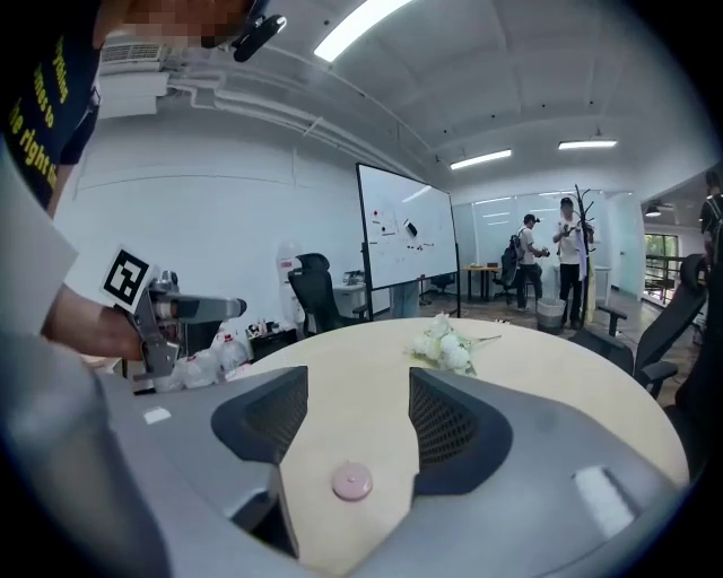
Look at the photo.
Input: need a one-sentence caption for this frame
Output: A fisheye view over a round table with white flowers and a small pink disc, in an office with a whiteboard and people in the background.
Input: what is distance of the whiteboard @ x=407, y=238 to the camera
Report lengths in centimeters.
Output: 128 centimeters.
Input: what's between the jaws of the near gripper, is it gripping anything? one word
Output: Nothing
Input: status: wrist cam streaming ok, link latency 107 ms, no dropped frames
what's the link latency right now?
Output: 107 ms
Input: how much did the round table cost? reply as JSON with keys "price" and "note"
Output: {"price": null, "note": "can't tell the price from the photo"}
